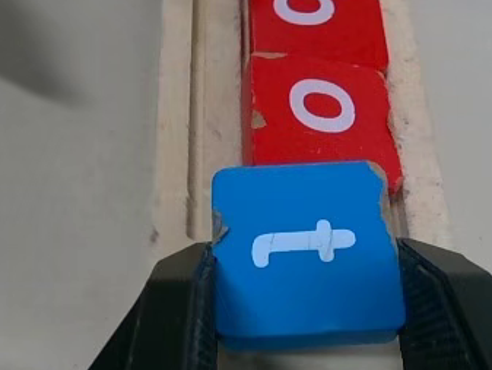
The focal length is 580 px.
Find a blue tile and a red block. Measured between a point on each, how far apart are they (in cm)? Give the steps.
Blue tile: pixel (304, 244), depth ≈ 9.2 cm
Red block: pixel (313, 10), depth ≈ 12.5 cm
Offset across the image ≈ 4.9 cm
Depth offset = 12.5 − 9.2 = 3.3 cm
Total distance = √(offset across the image² + depth offset²) = √(4.9² + 3.3²) = 5.9 cm
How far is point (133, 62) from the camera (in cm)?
13.2
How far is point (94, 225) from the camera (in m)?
0.115
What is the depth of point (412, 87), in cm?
13.2
